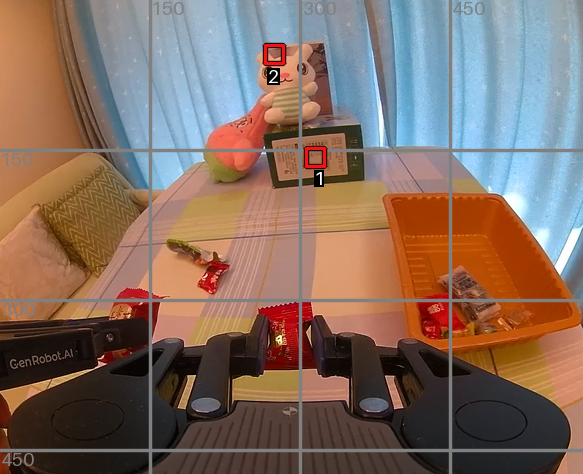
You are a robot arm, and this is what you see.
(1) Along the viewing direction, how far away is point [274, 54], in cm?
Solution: About 56.8 cm.
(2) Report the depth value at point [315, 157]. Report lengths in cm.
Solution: About 59.5 cm.
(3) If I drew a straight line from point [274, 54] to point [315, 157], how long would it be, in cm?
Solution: About 27.0 cm.
